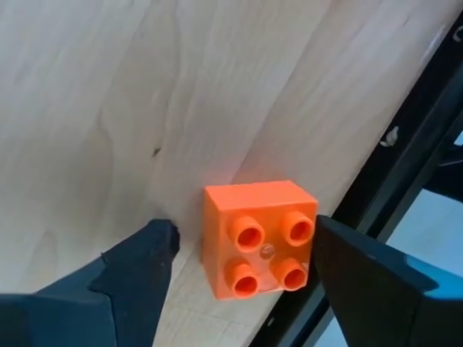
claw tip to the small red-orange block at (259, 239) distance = 24 mm.
